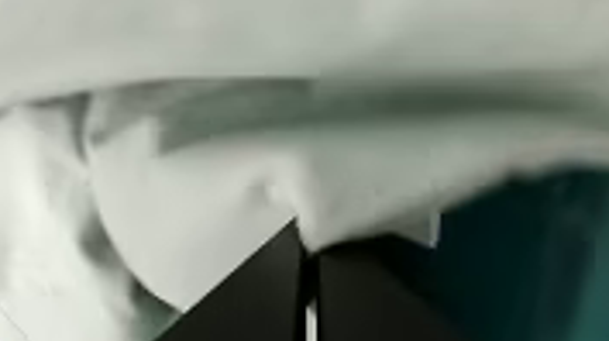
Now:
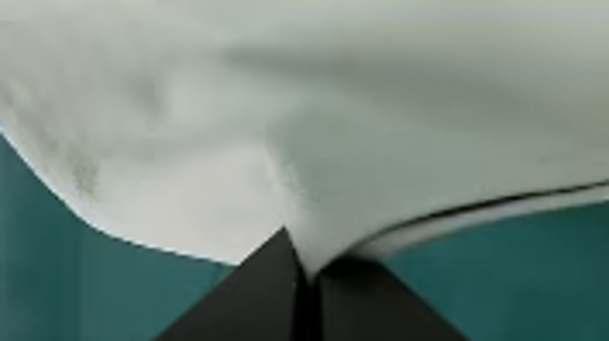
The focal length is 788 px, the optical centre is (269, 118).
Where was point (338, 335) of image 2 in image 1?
on the gripper
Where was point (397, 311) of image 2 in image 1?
on the gripper
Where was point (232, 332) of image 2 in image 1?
on the gripper
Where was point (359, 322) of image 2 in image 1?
on the gripper
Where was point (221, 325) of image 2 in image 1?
on the gripper
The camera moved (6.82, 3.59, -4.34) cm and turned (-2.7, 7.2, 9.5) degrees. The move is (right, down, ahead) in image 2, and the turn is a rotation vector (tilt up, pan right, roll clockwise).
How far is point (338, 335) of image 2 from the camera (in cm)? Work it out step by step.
Same point in image 1: it moves with the camera, so can't triangulate
Estimated depth ~ 13.4 cm
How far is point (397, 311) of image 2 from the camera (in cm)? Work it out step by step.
Same point in image 1: it moves with the camera, so can't triangulate
Estimated depth ~ 14.2 cm
